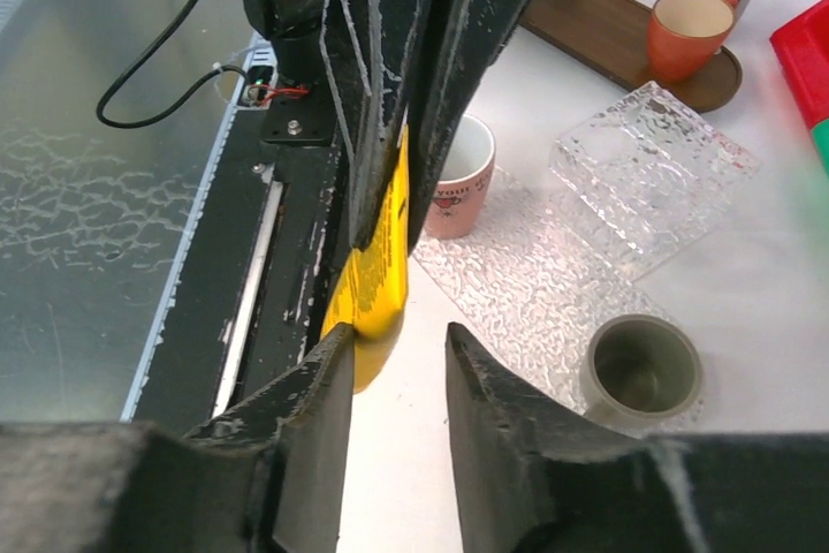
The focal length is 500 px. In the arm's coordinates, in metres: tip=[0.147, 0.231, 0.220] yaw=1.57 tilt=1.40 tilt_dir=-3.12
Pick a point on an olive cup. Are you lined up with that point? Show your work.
Olive cup: at (641, 369)
Where the gripper would land if lowered vertically: (400, 332)
Gap right in the image ~ 0.139 m
Gap up in the image ~ 0.050 m, ignoring height (the point only appears below the landing spot because of the viewpoint)
Image right, in the arm's axes = (cos(yaw), sin(yaw)) = (cos(1.57), sin(1.57)) = (0.001, 1.000)
Image up, in the arm's axes = (-sin(yaw), cos(yaw)) = (-1.000, 0.001)
Move = gap right * image right + gap up * image up = 0.139 * (0.001, 1.000) + 0.050 * (-1.000, 0.001) = (-0.050, 0.139) m
New position = tip + move = (0.147, 0.231) + (-0.050, 0.139) = (0.097, 0.370) m
Length of the move = sqrt((-0.050)**2 + 0.139**2) = 0.148 m
Lined up (within 0.02 m)? 0.148 >= 0.02, so no
